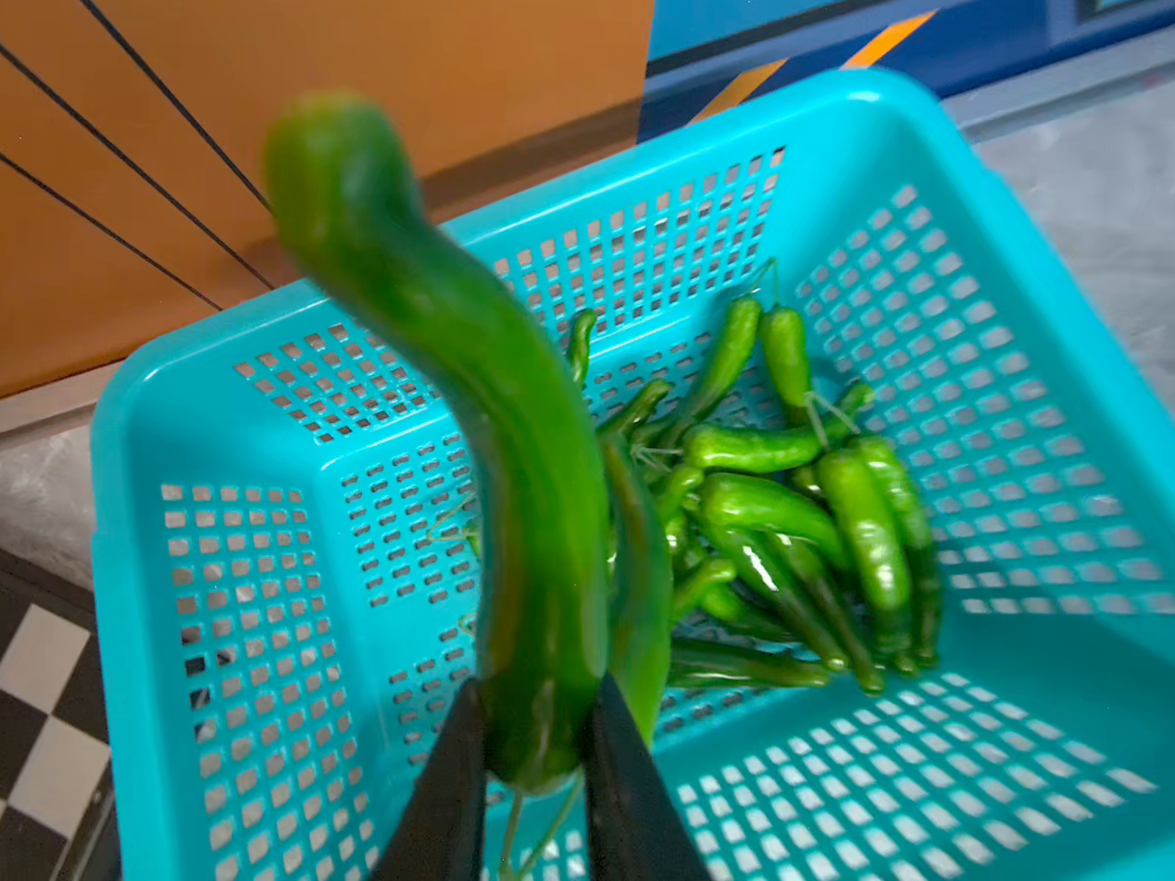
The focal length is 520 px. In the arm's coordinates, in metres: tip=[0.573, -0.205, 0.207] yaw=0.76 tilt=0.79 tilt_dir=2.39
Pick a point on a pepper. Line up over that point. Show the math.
Pepper: pixel (896, 485)
Where the gripper would land: (541, 701)
Gap right in the image ≈ 0.153 m
Gap up in the image ≈ 0.059 m
Image right, in the arm's axes = (cos(yaw), sin(yaw)) = (cos(0.76), sin(0.76)) = (0.725, 0.689)
Image up, in the arm's axes = (-sin(yaw), cos(yaw)) = (-0.689, 0.725)
Move = gap right × image right + gap up × image up = 0.153 × (0.725, 0.689) + 0.059 × (-0.689, 0.725) = (0.070, 0.148) m
Target = tip + move = (0.573, -0.205) + (0.070, 0.148) = (0.643, -0.057) m
Length of the move = √(0.070² + 0.148²) = 0.164 m
Lined up before moving (within 0.02 m)? 0.164 ≥ 0.02, so no
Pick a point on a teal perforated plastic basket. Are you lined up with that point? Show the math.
Teal perforated plastic basket: pixel (1095, 749)
Where the gripper would land: (541, 701)
Gap right in the image ≈ 0.180 m
Gap up in the image ≈ -0.032 m
Image right, in the arm's axes = (cos(yaw), sin(yaw)) = (cos(0.76), sin(0.76)) = (0.725, 0.689)
Image up, in the arm's axes = (-sin(yaw), cos(yaw)) = (-0.689, 0.725)
Move = gap right × image right + gap up × image up = 0.180 × (0.725, 0.689) + (-0.032) × (-0.689, 0.725) = (0.153, 0.101) m
Target = tip + move = (0.573, -0.205) + (0.153, 0.101) = (0.726, -0.104) m
Length of the move = √(0.153² + 0.101²) = 0.183 m
Lined up (within 0.02 m)? 0.183 ≥ 0.02, so no
